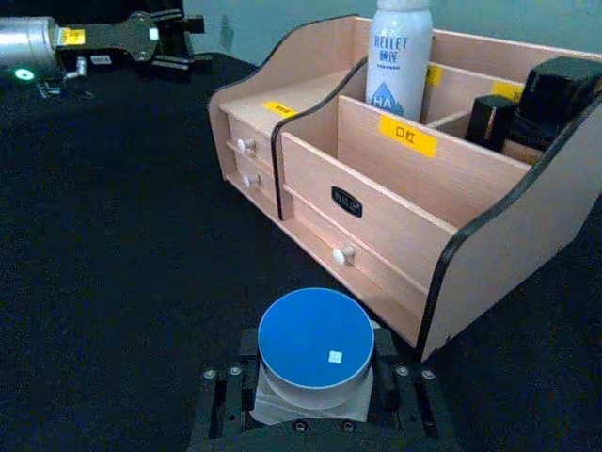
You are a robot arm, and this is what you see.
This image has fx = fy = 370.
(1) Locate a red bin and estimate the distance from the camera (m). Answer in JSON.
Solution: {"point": null, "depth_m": null}
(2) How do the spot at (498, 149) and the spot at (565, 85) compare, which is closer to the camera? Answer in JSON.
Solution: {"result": "spot at (565, 85)"}
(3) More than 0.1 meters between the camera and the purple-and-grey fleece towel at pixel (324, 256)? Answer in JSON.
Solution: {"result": null}
